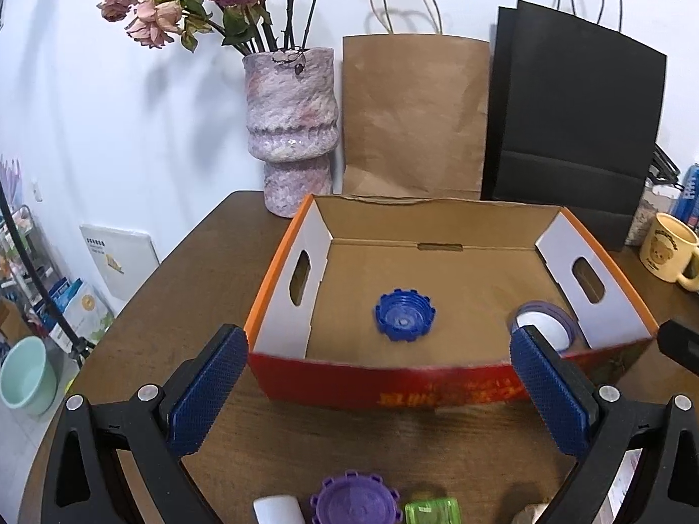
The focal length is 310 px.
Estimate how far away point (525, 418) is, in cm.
19.6
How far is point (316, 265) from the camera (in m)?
0.322
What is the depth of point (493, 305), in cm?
30.6
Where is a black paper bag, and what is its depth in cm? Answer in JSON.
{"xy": [572, 116], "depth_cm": 31.8}
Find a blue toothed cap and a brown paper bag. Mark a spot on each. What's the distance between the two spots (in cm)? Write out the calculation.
Blue toothed cap: at (404, 315), depth: about 27.5 cm
Brown paper bag: at (412, 114), depth: about 39.2 cm
Offset across the image: about 23.3 cm
Depth offset = 39.2 - 27.5 = 11.7 cm
Straight-line distance = sqrt(offset across the image^2 + depth offset^2) = sqrt(23.3^2 + 11.7^2) = 26.1 cm
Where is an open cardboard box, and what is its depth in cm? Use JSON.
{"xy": [359, 381], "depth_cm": 17.8}
